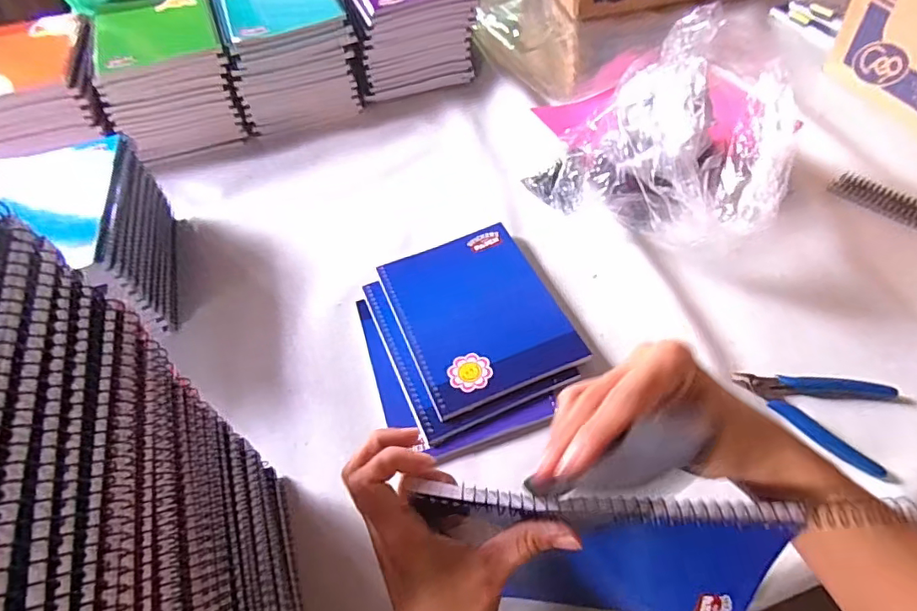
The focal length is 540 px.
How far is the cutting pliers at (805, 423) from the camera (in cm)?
44.9
